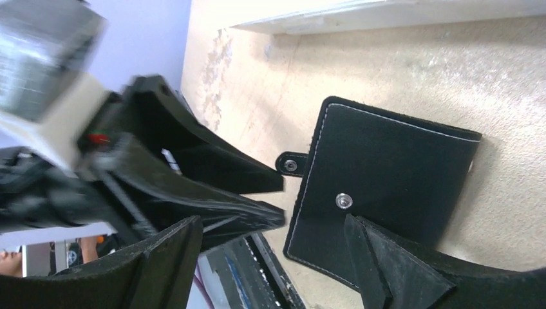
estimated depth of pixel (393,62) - 17 centimetres
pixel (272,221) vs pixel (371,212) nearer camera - pixel (371,212)
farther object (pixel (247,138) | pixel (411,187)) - pixel (247,138)
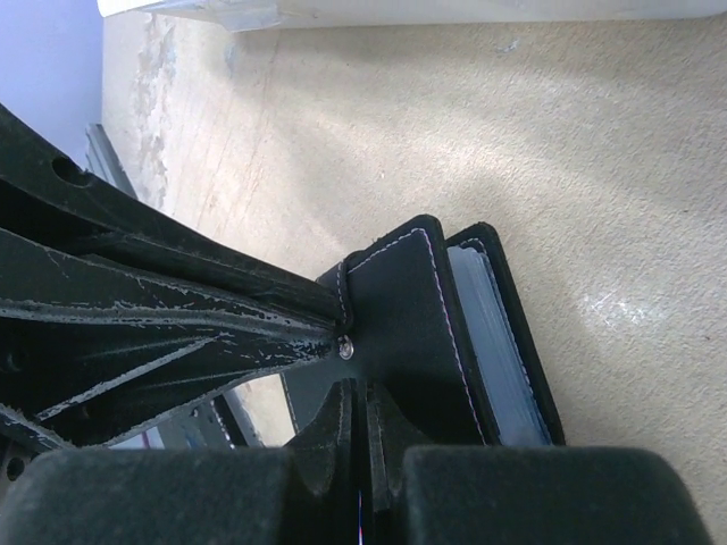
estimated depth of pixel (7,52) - 52 centimetres
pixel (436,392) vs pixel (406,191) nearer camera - pixel (436,392)
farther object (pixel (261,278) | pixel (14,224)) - pixel (261,278)
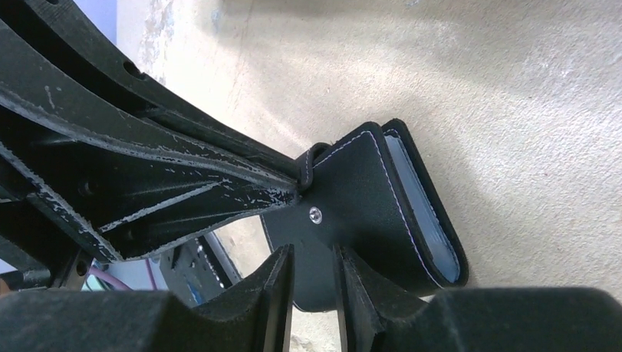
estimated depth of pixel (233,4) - 25 centimetres
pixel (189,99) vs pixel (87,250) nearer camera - pixel (87,250)
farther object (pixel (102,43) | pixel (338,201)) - pixel (338,201)
